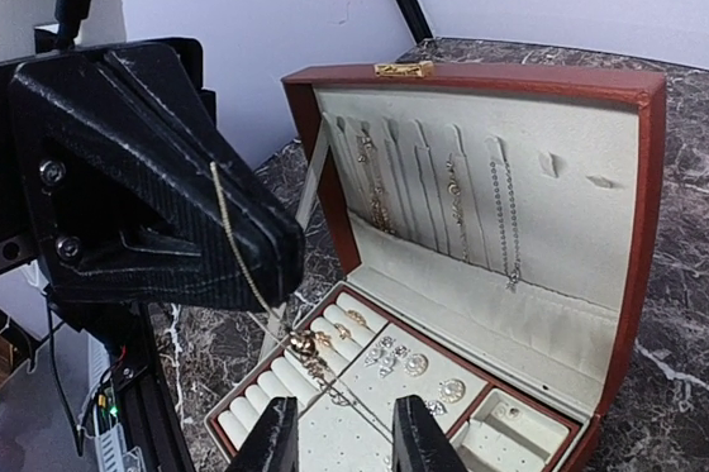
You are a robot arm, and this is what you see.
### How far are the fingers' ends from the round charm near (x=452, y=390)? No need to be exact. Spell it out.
seventeen centimetres

